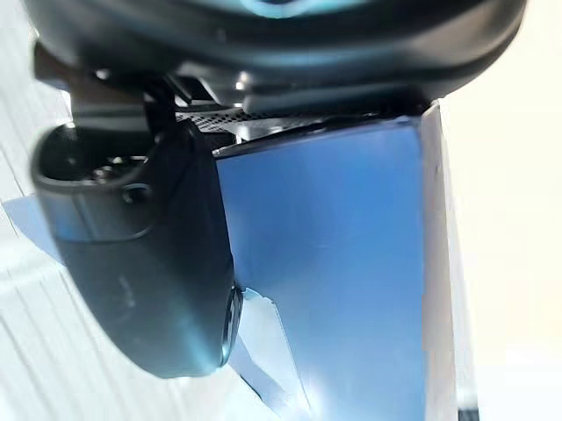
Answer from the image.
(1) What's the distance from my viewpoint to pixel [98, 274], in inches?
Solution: 2.8 in.
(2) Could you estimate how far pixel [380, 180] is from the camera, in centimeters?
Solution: 7.6 cm.
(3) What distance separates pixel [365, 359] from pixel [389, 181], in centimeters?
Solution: 6.9 cm.
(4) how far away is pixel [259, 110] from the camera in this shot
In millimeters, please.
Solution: 73 mm.
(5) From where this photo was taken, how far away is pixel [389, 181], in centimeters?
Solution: 7.5 cm.
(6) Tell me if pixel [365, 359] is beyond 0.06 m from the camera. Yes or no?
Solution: Yes.
